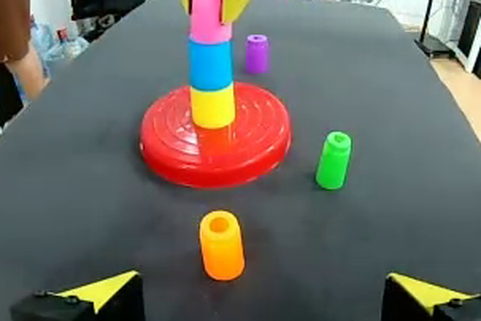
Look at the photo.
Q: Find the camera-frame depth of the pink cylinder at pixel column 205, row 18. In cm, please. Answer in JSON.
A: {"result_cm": 28}
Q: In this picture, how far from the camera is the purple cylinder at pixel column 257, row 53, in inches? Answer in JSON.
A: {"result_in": 19}
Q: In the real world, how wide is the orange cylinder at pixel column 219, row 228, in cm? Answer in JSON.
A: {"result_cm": 3}
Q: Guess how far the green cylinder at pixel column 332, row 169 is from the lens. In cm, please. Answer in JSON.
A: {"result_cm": 31}
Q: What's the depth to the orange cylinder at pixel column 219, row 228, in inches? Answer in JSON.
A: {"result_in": 9}
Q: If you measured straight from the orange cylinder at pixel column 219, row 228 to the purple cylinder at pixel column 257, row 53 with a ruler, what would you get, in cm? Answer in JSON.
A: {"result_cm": 32}
